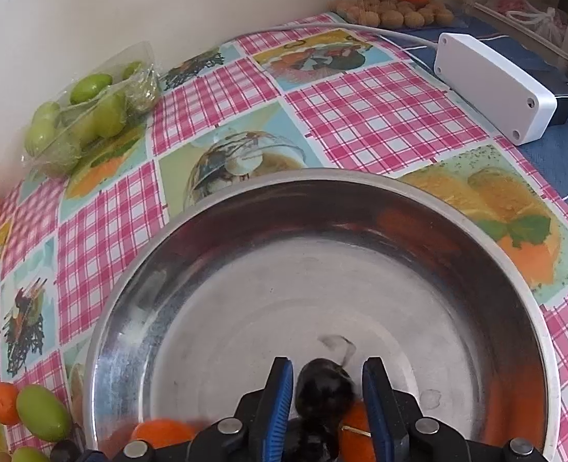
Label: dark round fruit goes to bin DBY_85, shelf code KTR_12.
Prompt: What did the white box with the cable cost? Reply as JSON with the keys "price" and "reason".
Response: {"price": null, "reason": "The photo can't show what it cost."}

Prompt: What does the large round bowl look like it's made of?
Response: It seems to be made of shiny metal.

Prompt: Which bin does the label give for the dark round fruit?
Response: Bin DBY_85

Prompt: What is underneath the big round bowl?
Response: The bowl is sitting on a tablecloth with pink checks and printed pictures.

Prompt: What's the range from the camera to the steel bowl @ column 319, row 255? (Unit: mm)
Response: 173 mm.

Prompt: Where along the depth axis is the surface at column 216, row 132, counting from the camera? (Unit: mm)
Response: Close to 257 mm.

